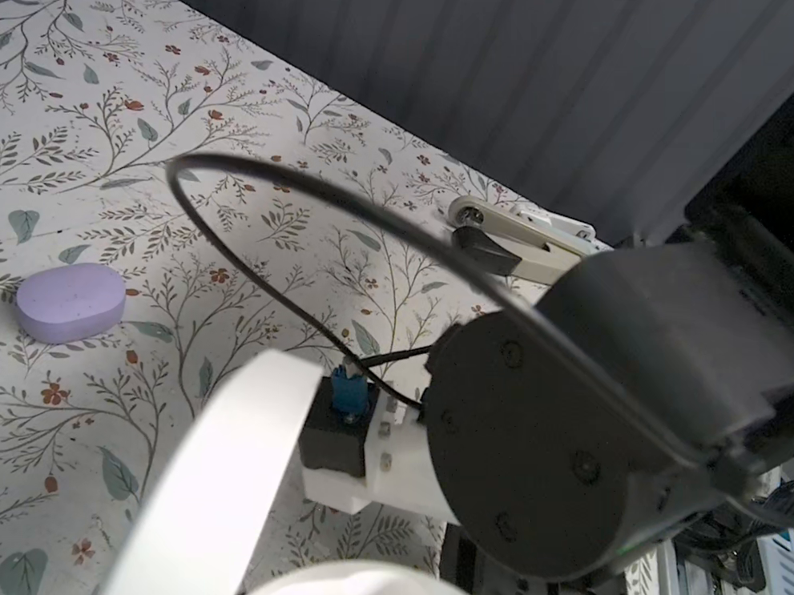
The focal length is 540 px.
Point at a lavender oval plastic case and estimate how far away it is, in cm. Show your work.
Pixel: (71, 300)
Edges: (65, 266), (77, 339)
Apparent size = √((77 - 65)² + (339 - 266)²) = 74 px
True size ≈ 4.5 cm
Distance = focal length · true size / apparent size = 540 · 4.5 / 74 = 32.8 cm
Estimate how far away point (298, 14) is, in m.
0.667
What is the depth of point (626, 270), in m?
0.114
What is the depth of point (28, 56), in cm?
48.6
